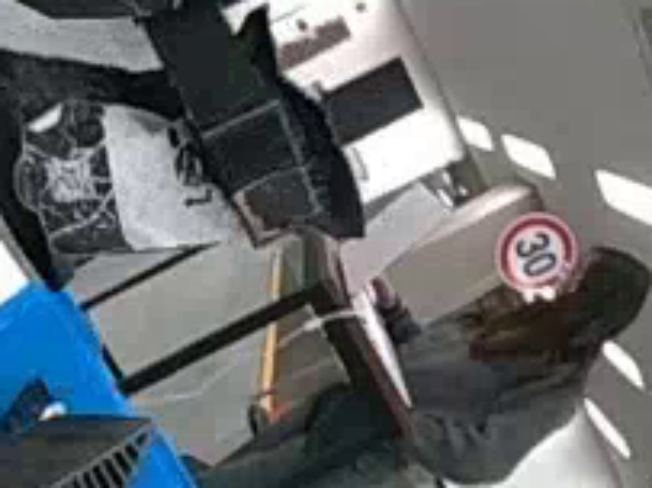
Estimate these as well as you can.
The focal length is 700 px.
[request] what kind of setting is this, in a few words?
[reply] an indoor room
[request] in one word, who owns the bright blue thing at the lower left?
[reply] unknown, the photo can't show that
[request] So which is further, point (438, 94) or point (258, 178)?
[reply] Looks like point (438, 94).
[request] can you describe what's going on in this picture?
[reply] it's a tilted, blurry indoor view with a person in dark clothes on the right, whose face is covered by a round sign graphic. there are dark and pale items near the top left and something bright blue at the lower left. patches of bright light fall on the grey surface at the right.
[request] closer one? point (515, 168) / the point located at (136, 174)
[reply] Closer: the point located at (136, 174)
